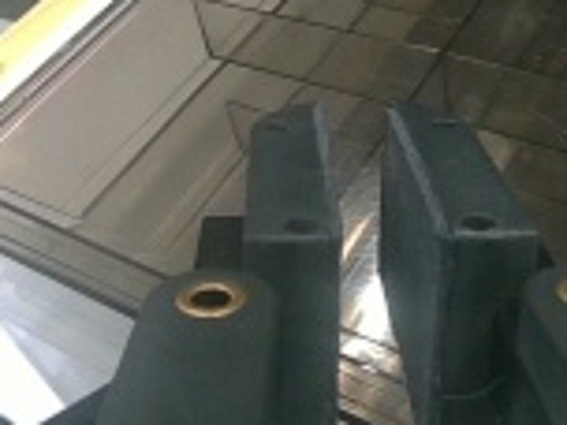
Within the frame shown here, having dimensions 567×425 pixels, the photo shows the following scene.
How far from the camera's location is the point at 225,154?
0.205m

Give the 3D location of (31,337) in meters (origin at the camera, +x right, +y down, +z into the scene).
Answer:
(-0.050, 0.025, 0.162)

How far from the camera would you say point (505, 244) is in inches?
3.05

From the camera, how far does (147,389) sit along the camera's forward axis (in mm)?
63

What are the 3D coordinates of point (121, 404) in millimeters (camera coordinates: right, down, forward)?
(-12, 14, 61)

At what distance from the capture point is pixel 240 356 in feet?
0.218

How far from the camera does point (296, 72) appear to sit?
18.2 cm

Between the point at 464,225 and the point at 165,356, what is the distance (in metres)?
0.032

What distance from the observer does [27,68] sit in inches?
14.35

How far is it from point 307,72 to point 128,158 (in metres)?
0.044

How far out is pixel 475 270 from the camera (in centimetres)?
7.8

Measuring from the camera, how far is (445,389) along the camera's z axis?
0.271ft

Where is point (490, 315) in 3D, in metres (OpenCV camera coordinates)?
(0.021, 0.010, 0.080)

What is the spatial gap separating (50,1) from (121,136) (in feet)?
0.825

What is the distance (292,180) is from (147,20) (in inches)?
3.73

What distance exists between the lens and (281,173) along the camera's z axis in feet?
0.305

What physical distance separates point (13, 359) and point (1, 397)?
0.48 inches
